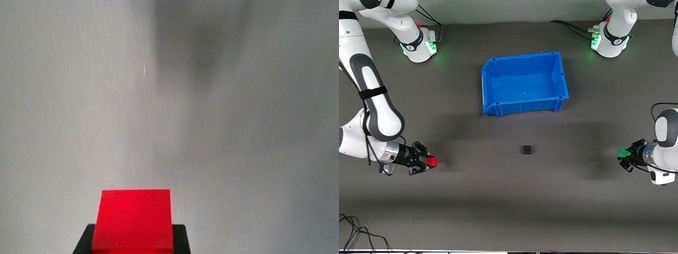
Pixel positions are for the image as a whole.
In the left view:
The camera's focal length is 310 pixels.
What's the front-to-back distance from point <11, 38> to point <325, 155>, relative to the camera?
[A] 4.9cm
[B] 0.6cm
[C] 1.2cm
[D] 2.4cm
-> [A] 4.9cm
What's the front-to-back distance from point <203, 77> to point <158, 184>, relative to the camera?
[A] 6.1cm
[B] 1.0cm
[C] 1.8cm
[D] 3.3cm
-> [A] 6.1cm
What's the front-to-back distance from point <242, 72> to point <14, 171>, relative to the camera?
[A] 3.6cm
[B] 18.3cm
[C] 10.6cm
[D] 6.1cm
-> [D] 6.1cm
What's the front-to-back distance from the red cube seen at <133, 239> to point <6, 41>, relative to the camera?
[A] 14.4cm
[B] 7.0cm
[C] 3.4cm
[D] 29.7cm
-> [B] 7.0cm
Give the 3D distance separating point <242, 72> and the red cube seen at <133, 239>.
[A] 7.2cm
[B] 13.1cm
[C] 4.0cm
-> [B] 13.1cm
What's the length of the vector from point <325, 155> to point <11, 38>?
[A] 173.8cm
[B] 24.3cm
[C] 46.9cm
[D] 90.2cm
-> [B] 24.3cm
